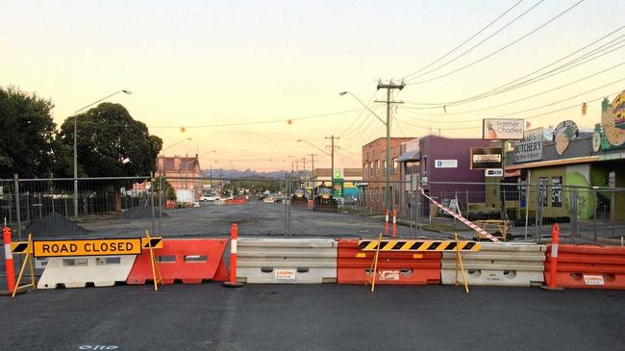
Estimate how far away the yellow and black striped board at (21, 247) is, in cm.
882.0
